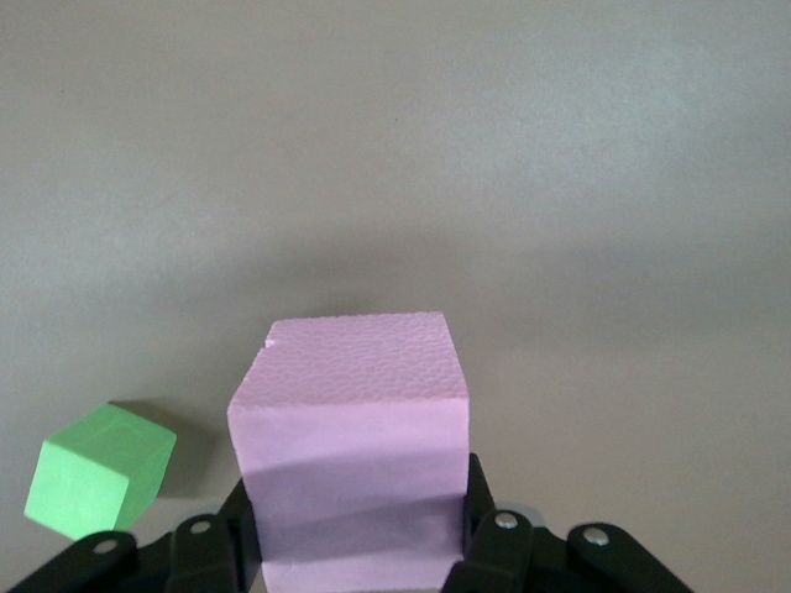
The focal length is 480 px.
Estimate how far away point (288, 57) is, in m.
0.30
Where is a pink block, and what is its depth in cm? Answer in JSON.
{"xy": [352, 409], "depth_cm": 11.2}
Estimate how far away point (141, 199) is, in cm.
32.3
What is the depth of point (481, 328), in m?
0.32
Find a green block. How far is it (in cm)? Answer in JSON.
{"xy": [99, 483], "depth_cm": 29.9}
